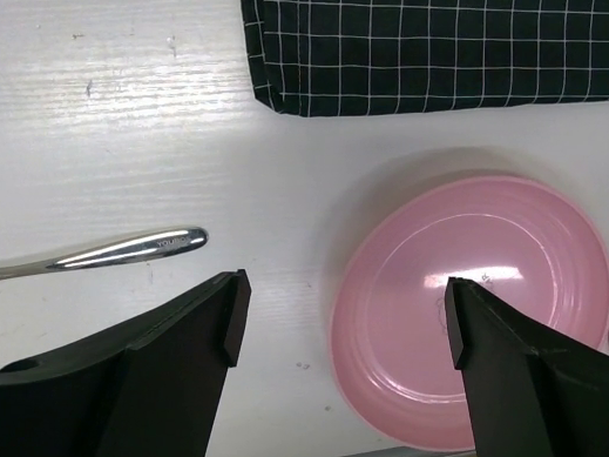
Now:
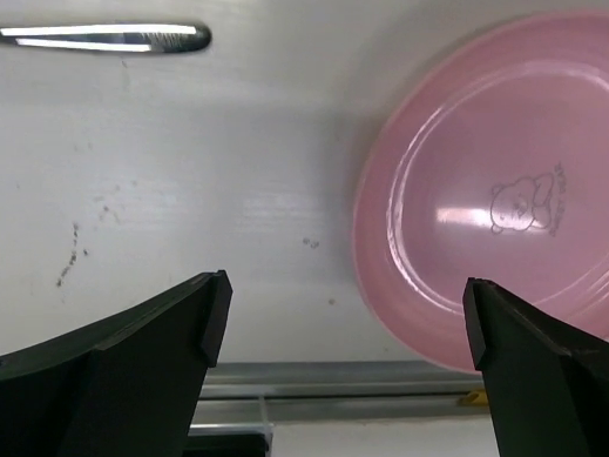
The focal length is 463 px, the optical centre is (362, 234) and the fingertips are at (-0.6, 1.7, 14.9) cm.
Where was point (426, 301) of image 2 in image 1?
[400, 395]
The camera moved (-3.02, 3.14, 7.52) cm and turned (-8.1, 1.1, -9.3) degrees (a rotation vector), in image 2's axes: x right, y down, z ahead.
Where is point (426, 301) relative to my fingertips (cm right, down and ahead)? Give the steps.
In image 1: (400, 395)
Lens distortion: small
With the camera's turn undone = (400, 395) rotated by (8.1, -1.1, 9.3) degrees = (370, 328)
Shift in x = 370 − 426 = -56 px
Pixels from centre = 370 − 362 = 8 px
Depth = (focal length × move right − pixels from centre × move ahead) / shift = (463 × (-3.02) − 8 × 7.52) / (-56) = (-1398.26 − 60.16) / (-56) = -1458.42 / (-56) = 26.0 cm
Right of the camera = (x − centre x) × depth / focal length = (426 − 362) × 26.0 / 463 = 3.6 cm
Down from the camera = (y − centre y) × depth / focal length = (301 − 234) × 26.0 / 463 = 3.8 cm
Offset = (right, down, depth) − fingertips = (3.6, 3.8, 26.0) − (-0.6, 1.7, 14.9) = (4.2, 2.1, 11.1) cm
Is that point where the fingertips would close? no
